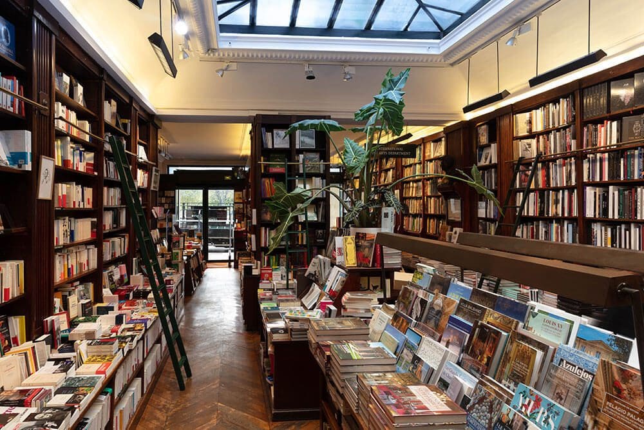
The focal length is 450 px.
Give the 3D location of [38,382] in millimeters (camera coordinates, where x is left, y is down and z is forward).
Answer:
(1442, 853, 2270)

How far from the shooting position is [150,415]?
11.4 feet

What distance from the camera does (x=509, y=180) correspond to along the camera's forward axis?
18.1 feet

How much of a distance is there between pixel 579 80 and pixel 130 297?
5003mm

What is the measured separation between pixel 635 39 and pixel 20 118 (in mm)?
4751

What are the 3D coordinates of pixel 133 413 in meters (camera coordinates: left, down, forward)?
(1.38, 1.45, 3.25)

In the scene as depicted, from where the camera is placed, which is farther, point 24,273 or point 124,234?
point 124,234

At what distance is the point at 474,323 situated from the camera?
1540mm

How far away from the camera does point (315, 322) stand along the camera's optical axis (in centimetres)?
238

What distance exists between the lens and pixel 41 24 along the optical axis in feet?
9.45

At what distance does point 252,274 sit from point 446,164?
3.21 meters

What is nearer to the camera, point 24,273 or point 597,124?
point 24,273

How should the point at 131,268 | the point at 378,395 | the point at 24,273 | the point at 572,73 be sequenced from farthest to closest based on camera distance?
1. the point at 131,268
2. the point at 572,73
3. the point at 24,273
4. the point at 378,395

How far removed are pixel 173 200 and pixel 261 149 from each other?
7.78 meters

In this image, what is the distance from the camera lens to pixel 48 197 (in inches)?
116

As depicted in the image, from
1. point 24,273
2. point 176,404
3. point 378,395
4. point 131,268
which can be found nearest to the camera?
point 378,395

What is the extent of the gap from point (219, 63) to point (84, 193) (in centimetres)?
268

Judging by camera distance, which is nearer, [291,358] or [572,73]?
[291,358]

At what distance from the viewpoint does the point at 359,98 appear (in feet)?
20.9

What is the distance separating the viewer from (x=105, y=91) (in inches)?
183

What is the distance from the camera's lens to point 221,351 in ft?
16.5

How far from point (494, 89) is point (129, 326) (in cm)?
516

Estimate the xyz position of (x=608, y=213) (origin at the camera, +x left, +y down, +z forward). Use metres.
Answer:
(-2.63, -0.01, 4.09)
